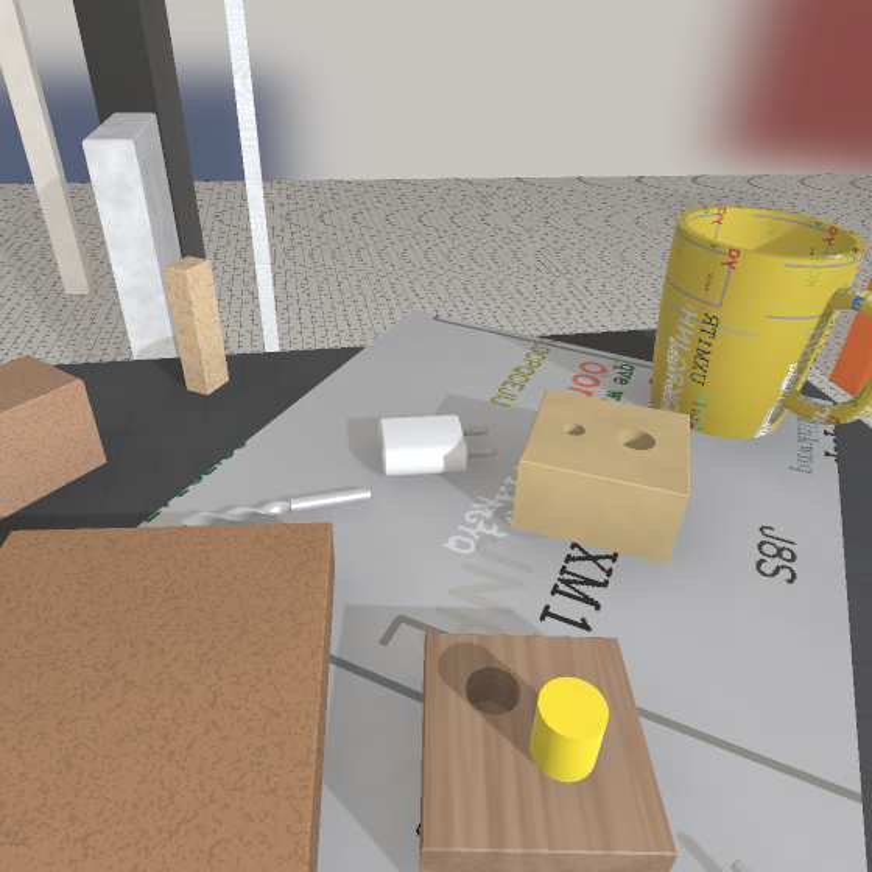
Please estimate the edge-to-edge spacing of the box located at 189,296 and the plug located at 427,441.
About 4.1 in
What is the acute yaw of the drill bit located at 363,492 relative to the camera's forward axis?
About 72 degrees
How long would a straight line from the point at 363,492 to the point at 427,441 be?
About 1.6 in
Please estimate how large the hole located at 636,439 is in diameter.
About 0.6 in
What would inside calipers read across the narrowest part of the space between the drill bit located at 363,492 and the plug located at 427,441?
About 0.5 in
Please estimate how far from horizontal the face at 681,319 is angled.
About 87 degrees
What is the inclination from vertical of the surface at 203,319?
About 1 degree
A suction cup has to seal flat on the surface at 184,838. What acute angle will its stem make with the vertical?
About 0 degrees
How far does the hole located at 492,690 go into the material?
About 0.7 in
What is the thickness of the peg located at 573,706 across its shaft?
About 0.7 in
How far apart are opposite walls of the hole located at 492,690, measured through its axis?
About 0.6 in
